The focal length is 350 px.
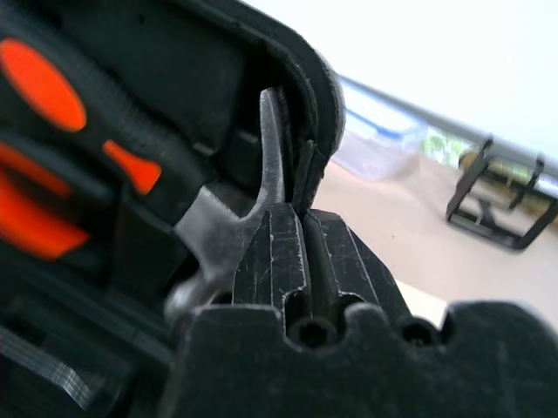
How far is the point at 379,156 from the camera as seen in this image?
15.69 inches

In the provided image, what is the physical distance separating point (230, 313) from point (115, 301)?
5.44 inches

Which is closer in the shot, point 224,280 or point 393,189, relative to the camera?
point 224,280

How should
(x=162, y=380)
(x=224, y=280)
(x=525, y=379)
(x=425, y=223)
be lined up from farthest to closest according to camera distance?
(x=425, y=223) > (x=162, y=380) > (x=224, y=280) > (x=525, y=379)

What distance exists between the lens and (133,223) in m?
0.15

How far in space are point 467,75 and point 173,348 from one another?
70.8 centimetres

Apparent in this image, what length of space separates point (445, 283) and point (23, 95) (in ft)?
1.04

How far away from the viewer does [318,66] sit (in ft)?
0.32

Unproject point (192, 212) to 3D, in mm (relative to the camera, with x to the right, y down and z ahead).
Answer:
(-33, 2, 133)

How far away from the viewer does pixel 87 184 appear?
0.14 meters

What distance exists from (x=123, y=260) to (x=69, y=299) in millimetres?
35

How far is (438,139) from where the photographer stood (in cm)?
68.8

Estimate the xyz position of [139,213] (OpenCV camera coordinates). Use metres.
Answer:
(-0.057, 0.002, 0.142)

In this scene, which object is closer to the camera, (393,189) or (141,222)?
(141,222)

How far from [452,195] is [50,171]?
0.46m

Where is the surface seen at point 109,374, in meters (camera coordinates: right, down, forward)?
(-0.073, 0.072, 0.148)

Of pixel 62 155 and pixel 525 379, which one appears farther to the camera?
pixel 62 155

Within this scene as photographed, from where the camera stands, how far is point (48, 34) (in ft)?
0.43

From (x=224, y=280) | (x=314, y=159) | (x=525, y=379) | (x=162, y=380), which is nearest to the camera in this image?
(x=525, y=379)

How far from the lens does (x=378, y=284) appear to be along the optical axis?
7.1cm

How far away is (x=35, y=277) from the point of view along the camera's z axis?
0.17 meters

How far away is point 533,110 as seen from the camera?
0.64 meters
